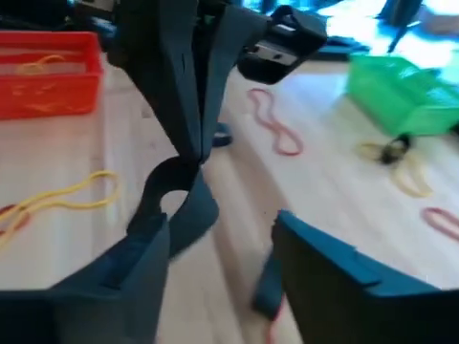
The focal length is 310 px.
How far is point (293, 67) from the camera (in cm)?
21.4
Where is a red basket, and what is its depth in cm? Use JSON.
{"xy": [46, 60], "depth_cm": 39.8}
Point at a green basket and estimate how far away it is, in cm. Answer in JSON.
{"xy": [415, 105], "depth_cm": 38.3}
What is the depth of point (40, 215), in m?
0.260
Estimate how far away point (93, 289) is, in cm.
5.7
